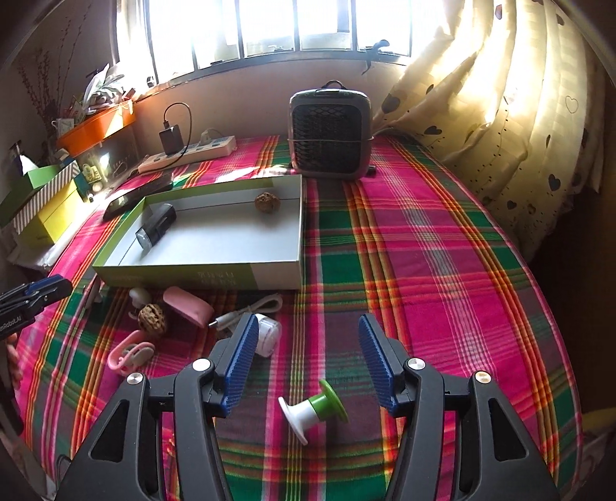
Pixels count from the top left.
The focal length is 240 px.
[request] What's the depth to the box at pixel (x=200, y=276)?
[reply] 19.0 centimeters.
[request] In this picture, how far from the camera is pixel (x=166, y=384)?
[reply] 6.6 centimeters.
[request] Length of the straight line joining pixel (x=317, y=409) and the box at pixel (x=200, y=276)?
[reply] 14.2 centimeters.
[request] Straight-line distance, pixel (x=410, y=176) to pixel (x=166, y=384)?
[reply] 40.3 centimeters.
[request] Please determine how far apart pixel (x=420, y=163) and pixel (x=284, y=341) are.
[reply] 40.4 centimeters.
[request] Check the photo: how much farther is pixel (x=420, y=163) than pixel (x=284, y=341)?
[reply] 22.0 centimeters.
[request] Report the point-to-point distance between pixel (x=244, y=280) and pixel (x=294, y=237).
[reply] 7.9 centimeters.
